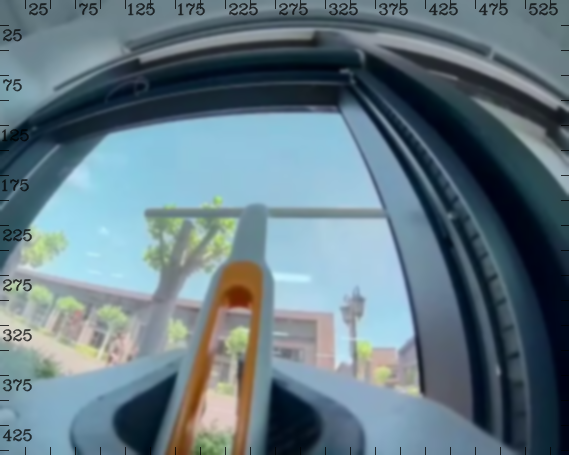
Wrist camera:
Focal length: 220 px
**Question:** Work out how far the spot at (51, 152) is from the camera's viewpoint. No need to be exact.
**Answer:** Roughly 39cm from the viewpoint.

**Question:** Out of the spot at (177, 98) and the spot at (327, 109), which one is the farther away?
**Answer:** The spot at (327, 109) is further away.

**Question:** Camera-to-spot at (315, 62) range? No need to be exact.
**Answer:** 35cm.

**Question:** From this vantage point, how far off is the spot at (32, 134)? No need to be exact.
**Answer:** Its depth is about 32cm.

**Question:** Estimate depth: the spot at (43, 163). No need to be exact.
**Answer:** Looks like 36cm.

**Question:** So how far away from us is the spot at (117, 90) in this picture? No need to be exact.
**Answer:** The spot at (117, 90) sits about 32cm away.

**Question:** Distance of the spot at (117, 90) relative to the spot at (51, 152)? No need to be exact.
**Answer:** Approximately 34cm.

